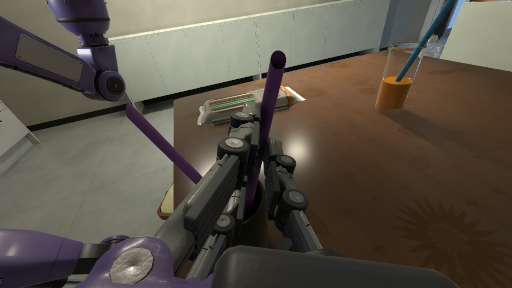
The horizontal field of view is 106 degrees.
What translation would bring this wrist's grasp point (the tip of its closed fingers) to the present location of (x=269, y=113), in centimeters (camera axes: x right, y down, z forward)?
(0.8, -3.3, -0.9)

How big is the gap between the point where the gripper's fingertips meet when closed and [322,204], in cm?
19.6

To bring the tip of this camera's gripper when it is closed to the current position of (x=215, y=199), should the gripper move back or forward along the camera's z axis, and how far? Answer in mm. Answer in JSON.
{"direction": "back", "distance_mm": 91}

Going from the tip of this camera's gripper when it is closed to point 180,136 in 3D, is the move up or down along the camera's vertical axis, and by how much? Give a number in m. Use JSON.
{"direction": "up", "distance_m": 0.030}

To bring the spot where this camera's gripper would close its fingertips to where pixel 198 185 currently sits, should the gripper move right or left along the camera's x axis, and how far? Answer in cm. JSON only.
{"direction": "left", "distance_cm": 2.3}

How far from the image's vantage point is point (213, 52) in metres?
2.358

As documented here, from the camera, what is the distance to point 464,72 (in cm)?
62.3

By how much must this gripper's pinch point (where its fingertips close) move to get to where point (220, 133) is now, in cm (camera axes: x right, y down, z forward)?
(-9.3, -3.7, 34.6)

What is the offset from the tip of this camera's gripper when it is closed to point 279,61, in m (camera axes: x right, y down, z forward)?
(0.014, -0.068, -0.017)

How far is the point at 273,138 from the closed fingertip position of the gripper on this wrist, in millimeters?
21

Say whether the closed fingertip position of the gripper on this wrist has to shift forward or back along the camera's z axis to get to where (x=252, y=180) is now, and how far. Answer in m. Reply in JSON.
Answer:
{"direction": "forward", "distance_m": 0.023}

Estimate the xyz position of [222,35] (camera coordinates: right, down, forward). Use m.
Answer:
(-0.395, -1.278, 2.297)

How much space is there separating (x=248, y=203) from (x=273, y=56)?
0.133m

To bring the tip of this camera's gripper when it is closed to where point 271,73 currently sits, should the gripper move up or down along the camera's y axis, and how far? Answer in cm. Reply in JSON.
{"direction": "up", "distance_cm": 5.8}

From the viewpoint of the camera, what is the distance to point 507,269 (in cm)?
21.1

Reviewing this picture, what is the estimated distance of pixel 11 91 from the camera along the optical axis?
2228 millimetres

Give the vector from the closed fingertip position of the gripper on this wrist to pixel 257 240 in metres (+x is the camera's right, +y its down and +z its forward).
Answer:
(-0.001, 0.093, 0.056)

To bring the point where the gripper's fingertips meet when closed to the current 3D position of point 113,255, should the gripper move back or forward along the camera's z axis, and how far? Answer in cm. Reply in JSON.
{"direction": "back", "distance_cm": 11.3}

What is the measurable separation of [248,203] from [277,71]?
0.410 feet
